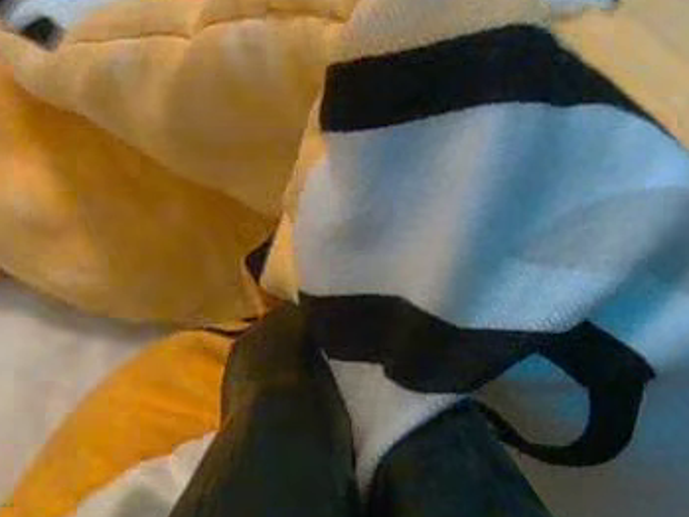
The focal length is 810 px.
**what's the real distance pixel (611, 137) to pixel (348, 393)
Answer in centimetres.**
They're about 3.3 cm apart.

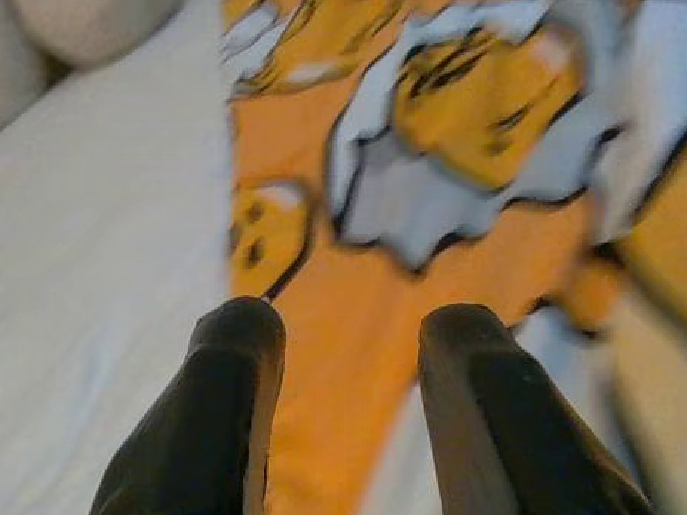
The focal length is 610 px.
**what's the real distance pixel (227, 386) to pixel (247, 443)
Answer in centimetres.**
They're about 0.8 cm apart.

